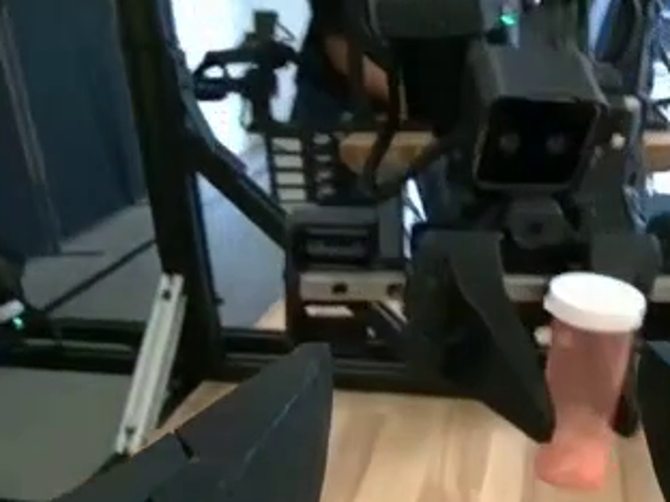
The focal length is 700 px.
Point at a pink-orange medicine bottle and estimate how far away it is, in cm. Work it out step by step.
Pixel: (595, 305)
Edges: (552, 482), (602, 276)
Size in the image = √((602 − 552)² + (482 − 276)²) = 212 px
Physical size ≈ 6.3 cm
Distance from the camera = focal length × physical size / size in the image = 700 × 6.3 / 212 = 20.8 cm
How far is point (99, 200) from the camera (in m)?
3.720
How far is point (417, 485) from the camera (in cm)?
50.2
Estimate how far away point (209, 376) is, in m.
0.644
